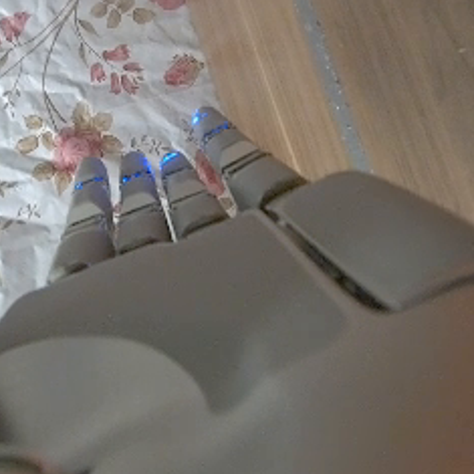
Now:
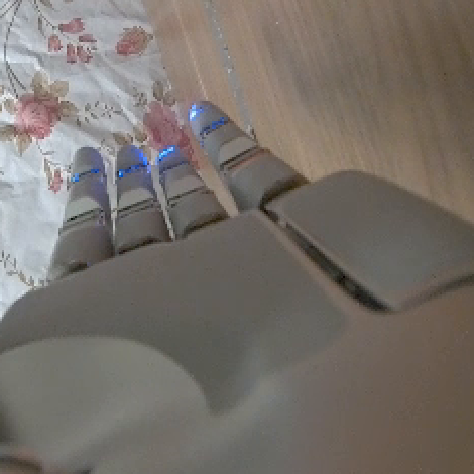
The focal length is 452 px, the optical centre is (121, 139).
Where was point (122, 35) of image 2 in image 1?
[170, 63]
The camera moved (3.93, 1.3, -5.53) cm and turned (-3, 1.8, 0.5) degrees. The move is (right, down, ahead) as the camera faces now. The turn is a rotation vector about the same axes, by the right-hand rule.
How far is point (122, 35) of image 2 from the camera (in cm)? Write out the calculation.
Same point in image 1: (170, 63)
Lens distortion: small, but non-square pixels can throw off triangulation
Depth ≈ 56.2 cm
